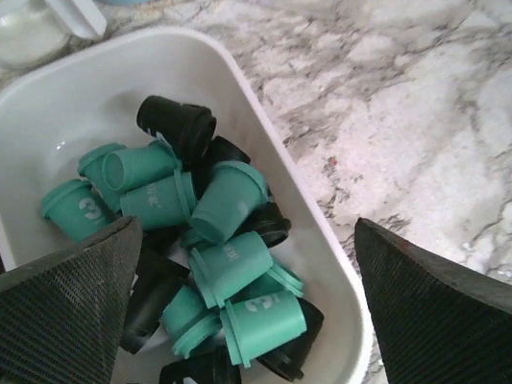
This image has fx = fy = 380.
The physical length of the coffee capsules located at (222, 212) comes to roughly 1.9 inches.
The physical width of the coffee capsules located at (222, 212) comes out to 1.1 inches.
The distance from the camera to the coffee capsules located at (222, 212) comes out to 8.0 inches.
